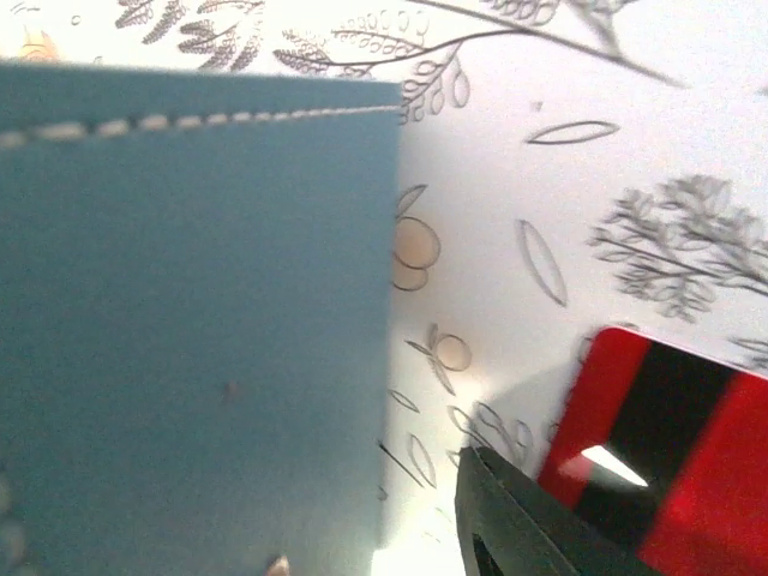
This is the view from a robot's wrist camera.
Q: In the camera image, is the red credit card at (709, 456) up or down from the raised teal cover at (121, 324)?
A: Down
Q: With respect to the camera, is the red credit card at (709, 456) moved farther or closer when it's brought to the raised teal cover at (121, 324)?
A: Closer
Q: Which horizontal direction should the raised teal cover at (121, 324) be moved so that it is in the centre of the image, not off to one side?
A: Right
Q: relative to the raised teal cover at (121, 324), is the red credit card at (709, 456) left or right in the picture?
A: Right
